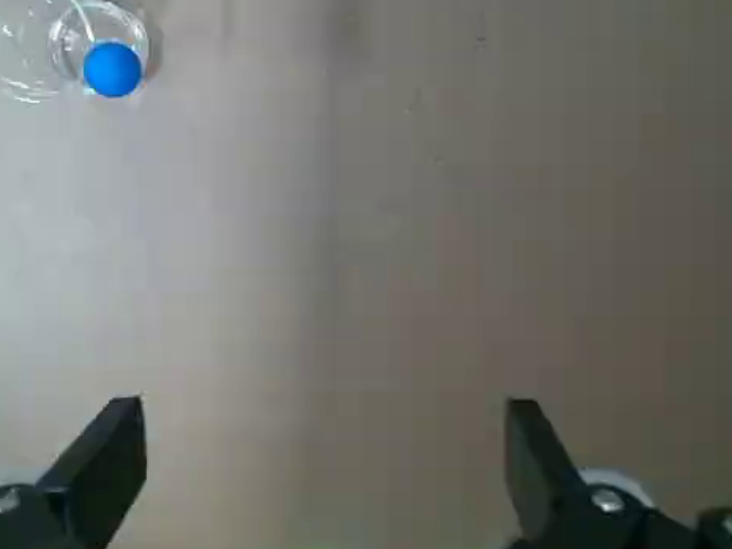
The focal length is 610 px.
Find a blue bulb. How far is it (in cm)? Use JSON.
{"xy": [114, 71], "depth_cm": 44.8}
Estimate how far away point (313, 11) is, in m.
0.56
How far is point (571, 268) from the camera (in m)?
0.60
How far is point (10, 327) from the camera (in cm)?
62.8
